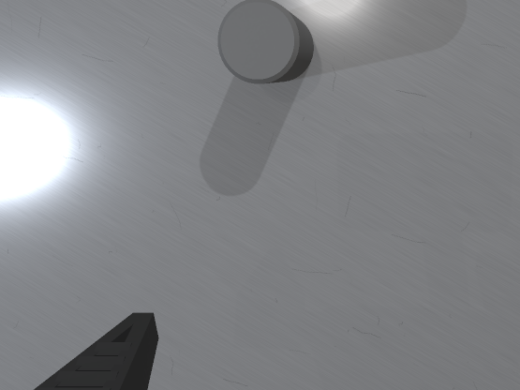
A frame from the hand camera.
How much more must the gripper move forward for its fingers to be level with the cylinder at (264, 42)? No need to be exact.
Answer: Approx. 8 cm.
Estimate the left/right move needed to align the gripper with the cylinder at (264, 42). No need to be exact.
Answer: 2 cm to the left.
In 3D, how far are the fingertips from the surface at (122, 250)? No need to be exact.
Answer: Approx. 15 cm.
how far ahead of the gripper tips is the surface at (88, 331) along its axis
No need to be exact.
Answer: Approx. 9 cm.
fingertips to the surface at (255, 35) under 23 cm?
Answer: Yes.
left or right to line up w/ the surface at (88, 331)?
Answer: Left.
